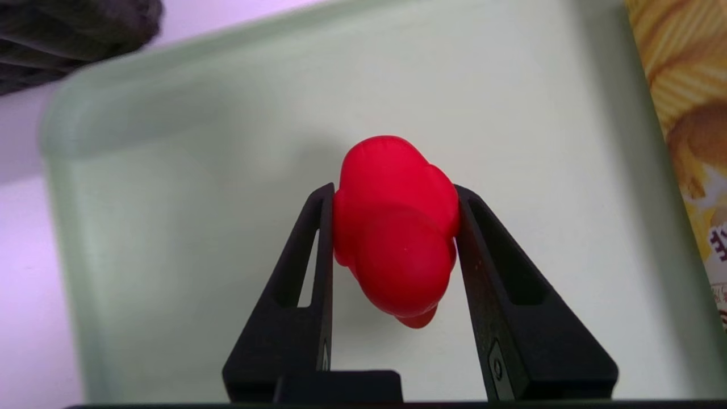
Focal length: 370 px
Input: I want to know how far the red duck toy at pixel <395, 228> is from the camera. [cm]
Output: 10.8 centimeters
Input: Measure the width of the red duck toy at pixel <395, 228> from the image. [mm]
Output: 42 millimeters
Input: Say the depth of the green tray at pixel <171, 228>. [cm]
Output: 18.5 centimeters
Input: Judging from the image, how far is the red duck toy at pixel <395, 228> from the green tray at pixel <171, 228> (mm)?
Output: 132 millimeters
